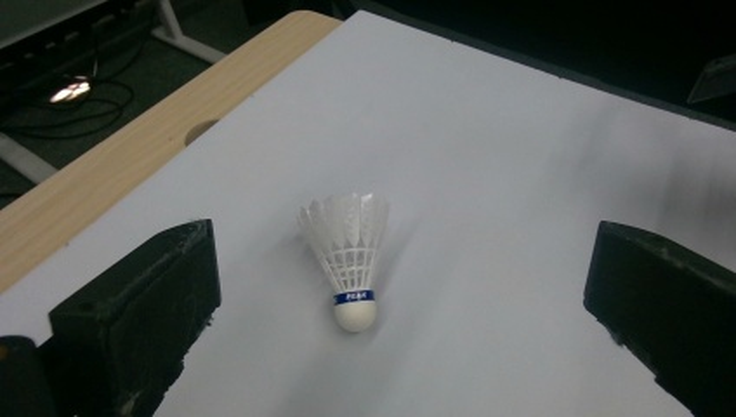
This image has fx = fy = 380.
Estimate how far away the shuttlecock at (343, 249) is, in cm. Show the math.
True size ≈ 8.2 cm
Edges: (343, 195), (343, 329)
Apparent size = 329 − 195 = 134 px
Depth = focal length × true size ÷ apparent size = 380 × 8.2 ÷ 134 = 23.3 cm
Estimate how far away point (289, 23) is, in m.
0.508
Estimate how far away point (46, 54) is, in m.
1.586
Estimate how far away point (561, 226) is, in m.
0.293
